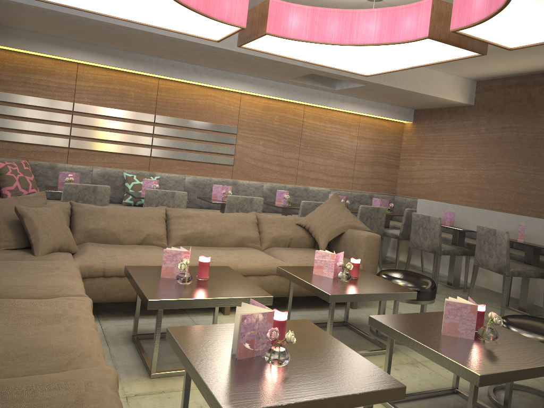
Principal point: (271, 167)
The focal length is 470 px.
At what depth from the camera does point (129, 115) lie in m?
5.48

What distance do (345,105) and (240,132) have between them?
1579 mm

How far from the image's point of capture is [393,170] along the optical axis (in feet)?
24.0

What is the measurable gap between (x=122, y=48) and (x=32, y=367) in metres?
4.21

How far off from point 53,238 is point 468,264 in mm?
3990

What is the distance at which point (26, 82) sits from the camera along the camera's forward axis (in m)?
5.00

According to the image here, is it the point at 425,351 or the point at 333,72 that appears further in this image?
the point at 333,72

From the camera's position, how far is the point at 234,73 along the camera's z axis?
585 centimetres

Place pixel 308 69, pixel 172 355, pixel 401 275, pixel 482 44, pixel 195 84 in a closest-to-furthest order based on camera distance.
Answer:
pixel 172 355 < pixel 482 44 < pixel 401 275 < pixel 308 69 < pixel 195 84

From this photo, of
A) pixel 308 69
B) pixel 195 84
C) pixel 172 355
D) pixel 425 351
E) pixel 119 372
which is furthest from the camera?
pixel 195 84

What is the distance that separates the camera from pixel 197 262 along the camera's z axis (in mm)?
3187

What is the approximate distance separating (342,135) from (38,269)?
197 inches

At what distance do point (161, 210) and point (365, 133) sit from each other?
13.6ft

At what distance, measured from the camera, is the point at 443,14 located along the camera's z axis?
8.62ft

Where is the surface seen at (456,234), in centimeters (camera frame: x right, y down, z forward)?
(201, 74, 512)

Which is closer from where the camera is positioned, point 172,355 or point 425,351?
point 425,351

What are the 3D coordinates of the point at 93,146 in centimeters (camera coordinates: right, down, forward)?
(-202, -23, 532)

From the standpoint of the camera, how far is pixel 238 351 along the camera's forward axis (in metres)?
1.64

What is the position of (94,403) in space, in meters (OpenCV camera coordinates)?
(-0.49, 0.65, 1.29)

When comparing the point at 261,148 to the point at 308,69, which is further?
the point at 261,148

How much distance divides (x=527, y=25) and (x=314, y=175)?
14.9 ft

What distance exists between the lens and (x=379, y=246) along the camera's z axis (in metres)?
3.89

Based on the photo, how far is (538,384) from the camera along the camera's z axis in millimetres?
2748
